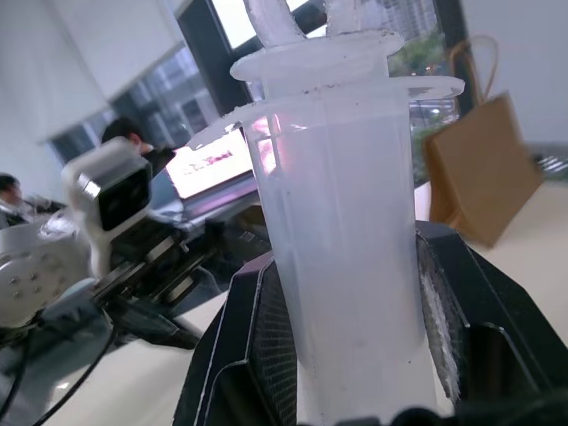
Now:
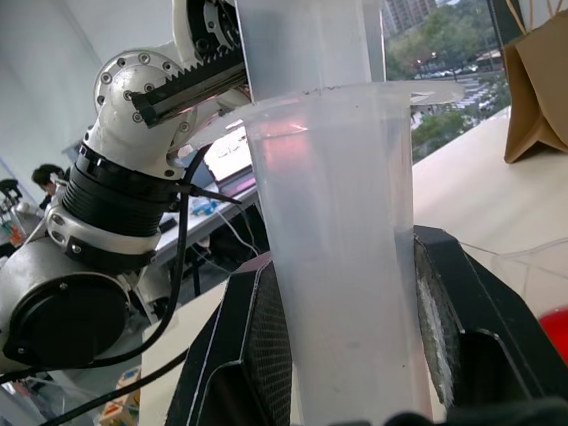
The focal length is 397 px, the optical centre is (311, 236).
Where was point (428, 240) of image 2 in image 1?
on the gripper
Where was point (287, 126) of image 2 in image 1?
moved
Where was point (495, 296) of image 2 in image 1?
on the gripper
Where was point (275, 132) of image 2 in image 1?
moved
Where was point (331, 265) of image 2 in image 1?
moved
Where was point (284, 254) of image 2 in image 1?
moved
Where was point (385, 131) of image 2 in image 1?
moved
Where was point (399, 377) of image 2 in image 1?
moved
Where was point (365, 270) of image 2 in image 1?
moved
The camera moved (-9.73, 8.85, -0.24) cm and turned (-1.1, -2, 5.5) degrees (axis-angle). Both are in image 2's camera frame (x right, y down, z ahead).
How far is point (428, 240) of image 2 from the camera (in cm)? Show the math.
Match in image 1: it moves with the camera, so can't triangulate
Depth by eye ≈ 8.2 cm
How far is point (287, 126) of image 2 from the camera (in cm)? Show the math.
Match in image 1: it moved, so can't triangulate
Depth by eye ≈ 7.7 cm
